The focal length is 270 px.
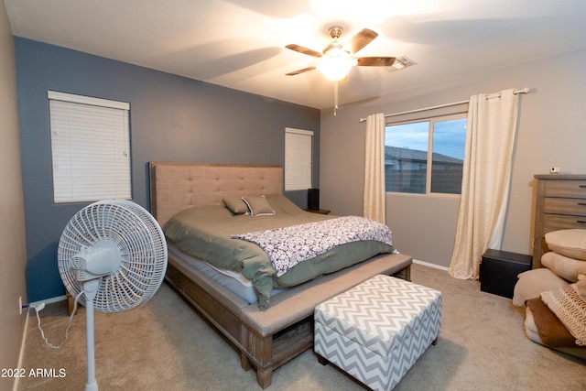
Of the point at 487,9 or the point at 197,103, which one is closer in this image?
the point at 487,9

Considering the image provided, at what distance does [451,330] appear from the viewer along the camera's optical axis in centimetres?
220

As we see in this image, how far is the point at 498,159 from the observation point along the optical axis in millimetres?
3039

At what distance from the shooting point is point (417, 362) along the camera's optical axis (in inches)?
72.3

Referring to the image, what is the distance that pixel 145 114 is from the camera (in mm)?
3094

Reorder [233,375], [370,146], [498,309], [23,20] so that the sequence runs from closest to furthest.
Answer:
[233,375] < [23,20] < [498,309] < [370,146]

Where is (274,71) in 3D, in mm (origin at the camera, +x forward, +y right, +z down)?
(3148, -216, -1421)

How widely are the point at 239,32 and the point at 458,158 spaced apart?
2.96m

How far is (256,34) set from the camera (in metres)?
2.30

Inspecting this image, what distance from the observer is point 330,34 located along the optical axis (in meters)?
2.24

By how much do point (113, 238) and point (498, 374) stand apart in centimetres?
231

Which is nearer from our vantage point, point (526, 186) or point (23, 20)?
point (23, 20)

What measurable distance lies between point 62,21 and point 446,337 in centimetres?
387

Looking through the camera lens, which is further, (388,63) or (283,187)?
(283,187)

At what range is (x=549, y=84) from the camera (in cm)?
276

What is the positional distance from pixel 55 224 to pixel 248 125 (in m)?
2.50

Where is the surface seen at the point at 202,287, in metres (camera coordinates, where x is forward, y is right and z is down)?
(2.13, -0.70, 0.72)

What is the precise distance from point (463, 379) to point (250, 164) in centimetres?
333

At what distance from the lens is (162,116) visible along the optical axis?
127 inches

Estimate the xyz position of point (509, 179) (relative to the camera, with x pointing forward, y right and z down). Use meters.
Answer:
(3.02, 2.39, -0.18)

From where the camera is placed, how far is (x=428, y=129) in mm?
3727

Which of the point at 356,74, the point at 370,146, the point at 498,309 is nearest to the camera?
the point at 498,309

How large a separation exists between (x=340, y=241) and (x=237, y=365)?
1146mm
